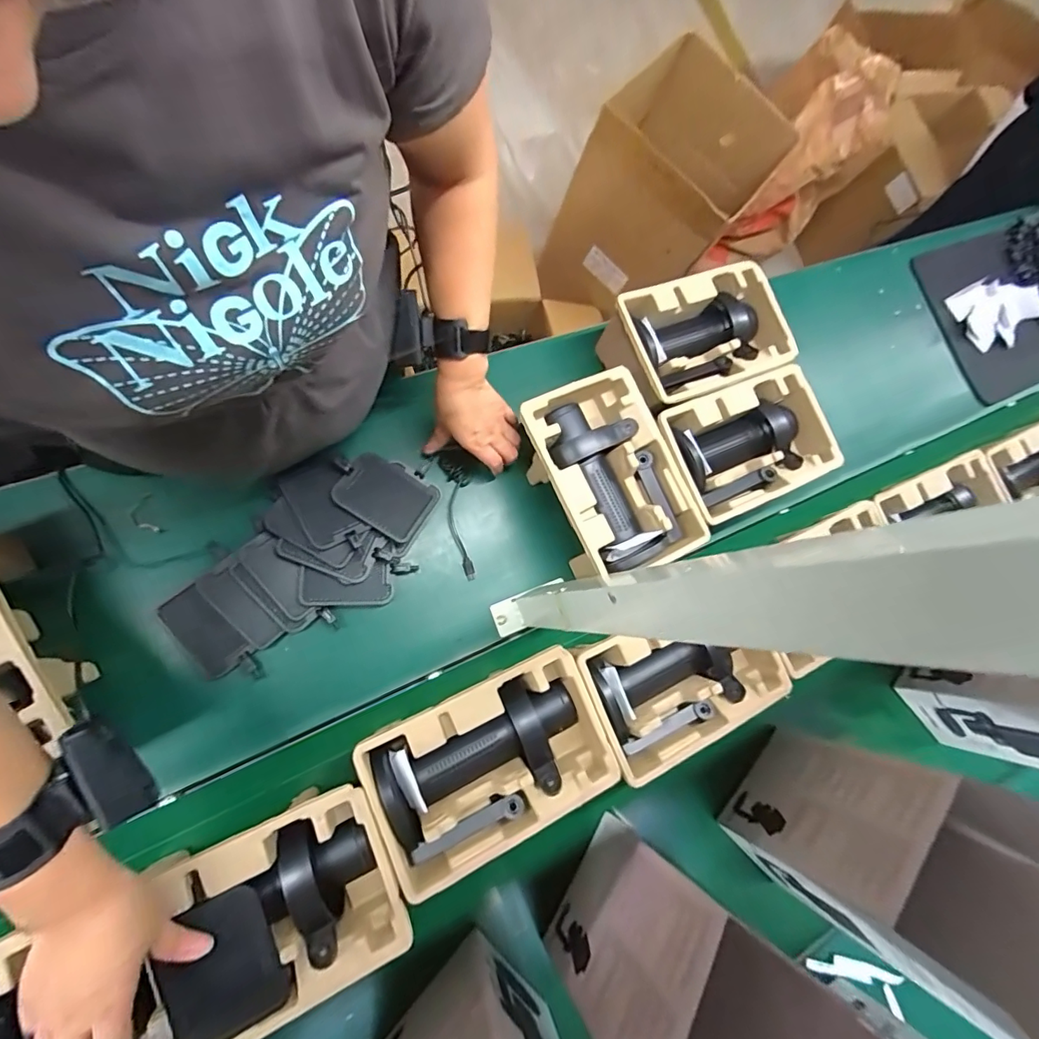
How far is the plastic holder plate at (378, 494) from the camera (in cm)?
56.6
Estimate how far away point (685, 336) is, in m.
0.588
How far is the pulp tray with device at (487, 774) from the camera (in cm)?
48.7
